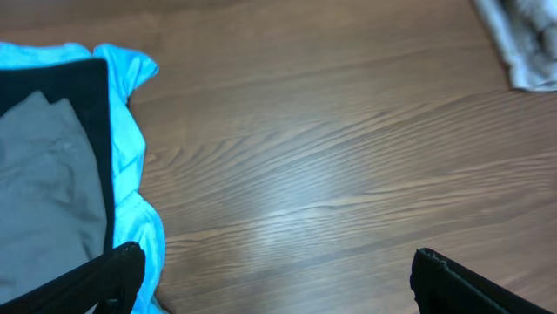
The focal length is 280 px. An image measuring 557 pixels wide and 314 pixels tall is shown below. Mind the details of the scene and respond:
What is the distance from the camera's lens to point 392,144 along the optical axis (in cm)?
44.7

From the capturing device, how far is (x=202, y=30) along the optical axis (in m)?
0.48

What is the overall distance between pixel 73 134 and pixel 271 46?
0.32m

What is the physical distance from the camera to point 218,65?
461 millimetres

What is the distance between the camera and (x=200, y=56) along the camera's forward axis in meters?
0.46

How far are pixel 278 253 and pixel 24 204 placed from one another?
31.8cm

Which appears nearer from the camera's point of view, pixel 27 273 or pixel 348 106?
pixel 27 273

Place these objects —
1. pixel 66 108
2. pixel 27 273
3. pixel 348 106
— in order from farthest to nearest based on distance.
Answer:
1. pixel 348 106
2. pixel 66 108
3. pixel 27 273

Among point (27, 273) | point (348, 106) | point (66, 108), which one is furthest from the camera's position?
point (348, 106)

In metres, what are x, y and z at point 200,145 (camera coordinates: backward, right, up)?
(-0.423, -0.118, 0.019)

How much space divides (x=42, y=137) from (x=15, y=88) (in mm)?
99

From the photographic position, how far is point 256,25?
48.8 cm

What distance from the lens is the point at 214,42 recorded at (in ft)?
1.55

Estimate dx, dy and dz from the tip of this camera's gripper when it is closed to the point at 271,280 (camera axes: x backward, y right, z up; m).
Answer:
(-0.283, -0.011, -0.131)

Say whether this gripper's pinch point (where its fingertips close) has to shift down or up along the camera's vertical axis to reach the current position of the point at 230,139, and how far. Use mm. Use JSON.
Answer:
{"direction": "up", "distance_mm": 60}

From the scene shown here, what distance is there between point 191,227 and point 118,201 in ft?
0.34

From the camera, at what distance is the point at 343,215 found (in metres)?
0.41

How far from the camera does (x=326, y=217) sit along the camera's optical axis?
40.7cm

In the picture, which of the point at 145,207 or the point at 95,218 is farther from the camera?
the point at 145,207

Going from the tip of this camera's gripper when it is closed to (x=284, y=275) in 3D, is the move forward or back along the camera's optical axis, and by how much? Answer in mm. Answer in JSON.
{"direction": "forward", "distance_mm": 286}

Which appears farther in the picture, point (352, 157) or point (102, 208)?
point (352, 157)

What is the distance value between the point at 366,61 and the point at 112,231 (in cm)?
46.6

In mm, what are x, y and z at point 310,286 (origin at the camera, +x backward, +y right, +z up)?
(-380, 41, -174)

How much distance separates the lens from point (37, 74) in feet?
1.30

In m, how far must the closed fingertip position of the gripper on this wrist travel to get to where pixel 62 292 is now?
0.06

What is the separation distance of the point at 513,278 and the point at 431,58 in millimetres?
370

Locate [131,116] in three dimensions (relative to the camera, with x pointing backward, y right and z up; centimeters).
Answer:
(-40.6, -21.3, 5.9)
